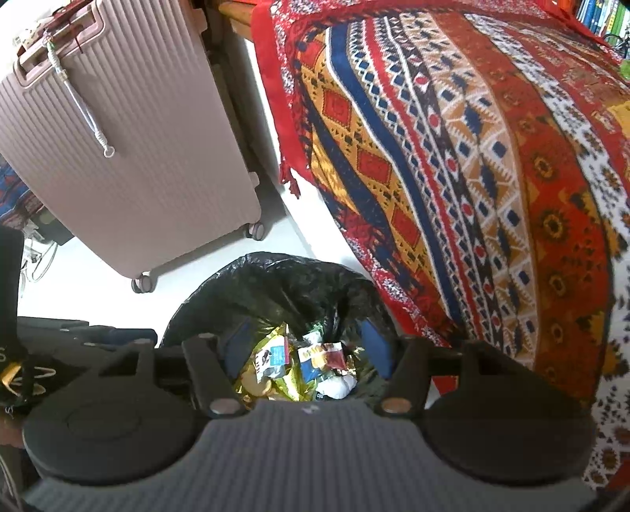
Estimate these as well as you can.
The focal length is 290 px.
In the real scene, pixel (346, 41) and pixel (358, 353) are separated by 14.1 inches, point to point.
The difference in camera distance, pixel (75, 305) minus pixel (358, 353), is 17.2 inches.
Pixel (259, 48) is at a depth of 9.2 inches.
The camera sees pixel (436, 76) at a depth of 4.4 inches.
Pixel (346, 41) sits 5.7 inches from the camera.
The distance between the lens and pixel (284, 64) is 8.0 inches.
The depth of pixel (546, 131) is 3.5 inches.
